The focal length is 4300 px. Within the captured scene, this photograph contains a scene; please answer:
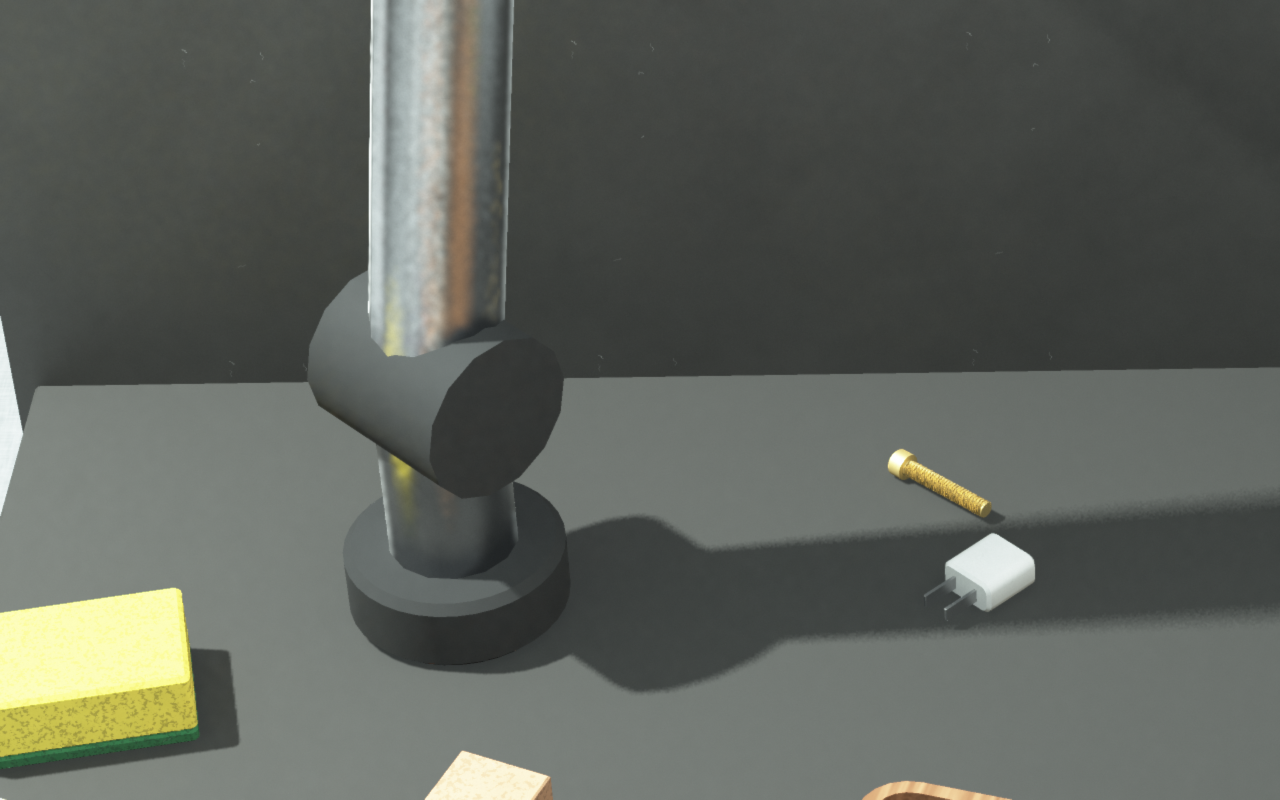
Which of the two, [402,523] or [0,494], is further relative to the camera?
[0,494]

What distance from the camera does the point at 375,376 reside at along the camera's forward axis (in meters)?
1.796

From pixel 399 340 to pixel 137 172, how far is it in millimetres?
233

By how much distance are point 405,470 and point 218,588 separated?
13.8 cm

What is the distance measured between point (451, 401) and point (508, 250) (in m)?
0.215

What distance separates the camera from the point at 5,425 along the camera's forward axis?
348.6 centimetres

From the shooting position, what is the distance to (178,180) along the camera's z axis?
1964 millimetres

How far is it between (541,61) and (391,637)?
0.267 meters

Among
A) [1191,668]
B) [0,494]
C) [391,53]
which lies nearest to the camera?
[391,53]

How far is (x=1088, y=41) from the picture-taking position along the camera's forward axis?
1890 mm

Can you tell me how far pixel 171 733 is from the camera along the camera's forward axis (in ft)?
6.005

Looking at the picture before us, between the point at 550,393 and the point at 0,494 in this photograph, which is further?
the point at 0,494

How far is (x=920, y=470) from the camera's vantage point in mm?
1934

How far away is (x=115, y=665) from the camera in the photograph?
5.977ft

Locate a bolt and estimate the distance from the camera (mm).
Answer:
(936, 482), 1928 mm

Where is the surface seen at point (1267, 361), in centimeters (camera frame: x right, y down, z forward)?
(29.1, -1.8, 199.1)

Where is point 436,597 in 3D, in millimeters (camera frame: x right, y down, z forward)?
(-87, 85, 1845)

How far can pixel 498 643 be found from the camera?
1.855 m
